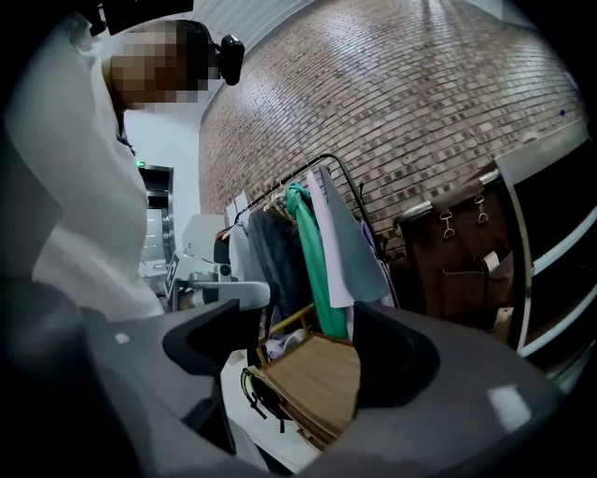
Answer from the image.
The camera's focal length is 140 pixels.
The point at (x=171, y=231) is it farther from camera than the point at (x=253, y=113)? (Y/N)
Y
The point at (x=275, y=221) is it farther from camera than the point at (x=169, y=246)? (Y/N)
N
The point at (x=399, y=123) is it farther from camera than the point at (x=248, y=191)? (Y/N)
N
Say the depth of the point at (x=251, y=200). Answer in feet.
4.8
